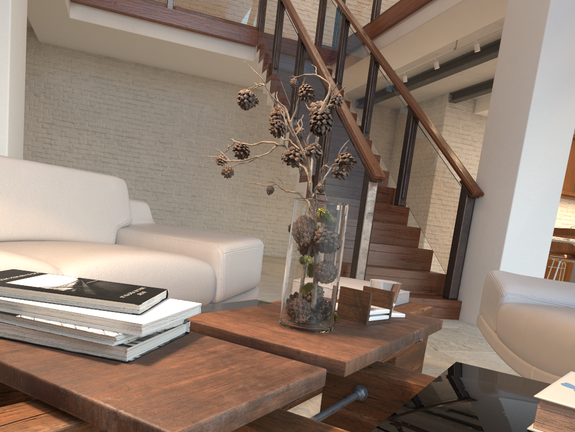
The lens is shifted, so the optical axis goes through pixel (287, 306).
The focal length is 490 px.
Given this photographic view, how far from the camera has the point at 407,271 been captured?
413 centimetres

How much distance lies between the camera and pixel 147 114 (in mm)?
8037

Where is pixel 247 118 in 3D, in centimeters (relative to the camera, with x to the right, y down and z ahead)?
(-70, -330, 857)

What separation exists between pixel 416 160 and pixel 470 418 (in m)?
4.35

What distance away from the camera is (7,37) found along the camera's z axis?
7.97 feet

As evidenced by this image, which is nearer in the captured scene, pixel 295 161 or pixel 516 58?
pixel 295 161

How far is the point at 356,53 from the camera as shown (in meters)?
6.05

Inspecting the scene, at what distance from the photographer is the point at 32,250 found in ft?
5.81

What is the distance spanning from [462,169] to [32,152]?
6607mm

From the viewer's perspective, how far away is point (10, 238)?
2.08 m

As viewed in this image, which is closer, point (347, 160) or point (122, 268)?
point (347, 160)

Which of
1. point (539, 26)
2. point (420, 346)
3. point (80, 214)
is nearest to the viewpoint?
point (420, 346)

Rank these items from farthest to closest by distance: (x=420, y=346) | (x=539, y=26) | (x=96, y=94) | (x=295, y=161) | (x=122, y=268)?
(x=96, y=94) → (x=539, y=26) → (x=420, y=346) → (x=122, y=268) → (x=295, y=161)

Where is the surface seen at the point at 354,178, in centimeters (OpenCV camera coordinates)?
(54, -104, 395)

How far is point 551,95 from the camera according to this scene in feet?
11.6

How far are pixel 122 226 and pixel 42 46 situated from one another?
6572 millimetres

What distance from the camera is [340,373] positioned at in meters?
0.86

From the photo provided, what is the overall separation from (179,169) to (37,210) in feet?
21.4

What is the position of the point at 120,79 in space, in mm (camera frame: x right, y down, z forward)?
(-2668, -3632, 7817)

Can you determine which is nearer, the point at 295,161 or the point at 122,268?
the point at 295,161

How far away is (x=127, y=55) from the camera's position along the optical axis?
7.54m

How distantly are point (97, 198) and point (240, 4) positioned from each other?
5.72m

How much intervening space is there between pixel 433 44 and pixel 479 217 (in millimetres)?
2926
